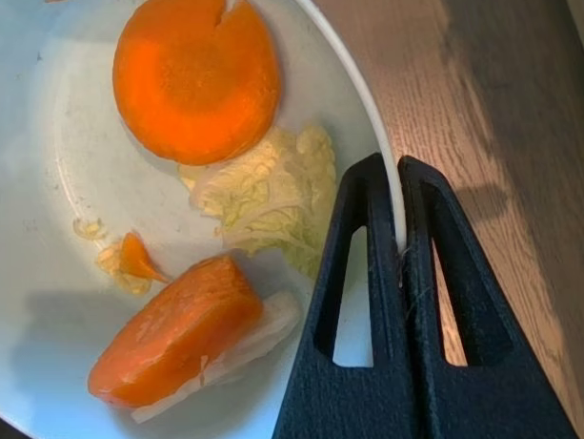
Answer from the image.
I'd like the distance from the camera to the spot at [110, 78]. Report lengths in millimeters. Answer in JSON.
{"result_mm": 157}
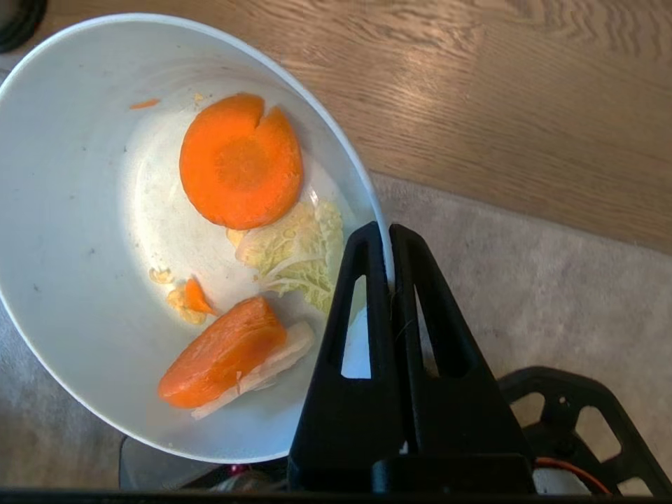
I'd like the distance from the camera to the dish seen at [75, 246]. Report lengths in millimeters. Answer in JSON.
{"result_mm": 148}
